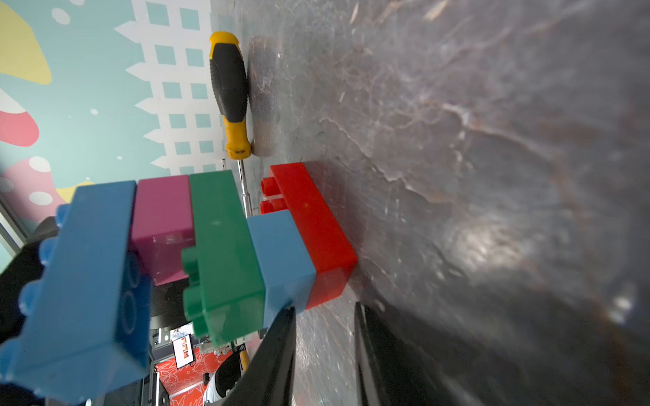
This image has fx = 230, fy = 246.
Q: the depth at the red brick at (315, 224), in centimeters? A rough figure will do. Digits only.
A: 10
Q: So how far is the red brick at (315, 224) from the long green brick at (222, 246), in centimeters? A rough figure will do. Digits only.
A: 4
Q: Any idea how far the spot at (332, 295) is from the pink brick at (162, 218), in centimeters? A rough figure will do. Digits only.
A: 8
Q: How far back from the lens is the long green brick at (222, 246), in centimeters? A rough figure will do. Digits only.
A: 9
